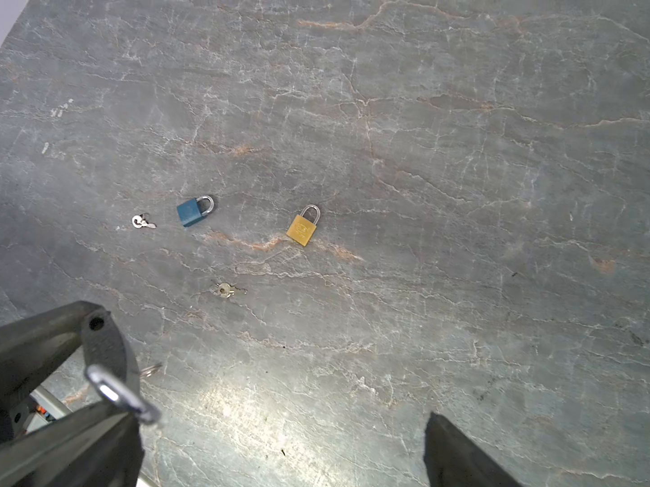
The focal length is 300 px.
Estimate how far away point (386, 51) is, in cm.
35.0
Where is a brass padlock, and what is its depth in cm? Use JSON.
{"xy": [302, 229], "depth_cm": 32.3}
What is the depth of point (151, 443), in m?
0.325
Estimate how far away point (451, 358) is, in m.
0.292
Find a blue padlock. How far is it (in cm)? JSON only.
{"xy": [193, 212], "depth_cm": 34.7}
